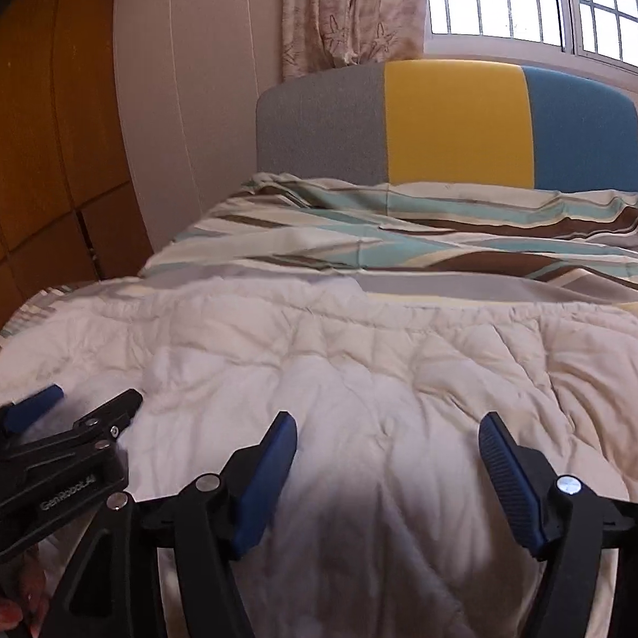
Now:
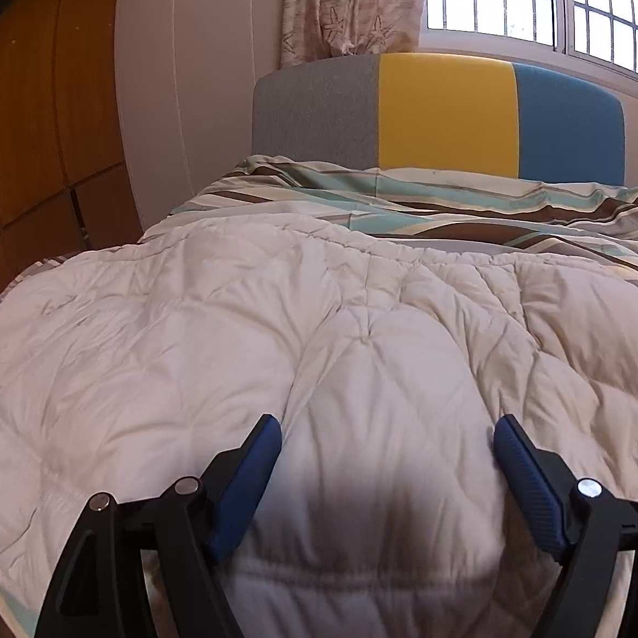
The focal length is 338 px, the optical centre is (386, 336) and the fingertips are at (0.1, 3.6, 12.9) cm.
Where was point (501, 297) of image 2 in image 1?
[526, 366]
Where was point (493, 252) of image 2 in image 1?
[514, 300]
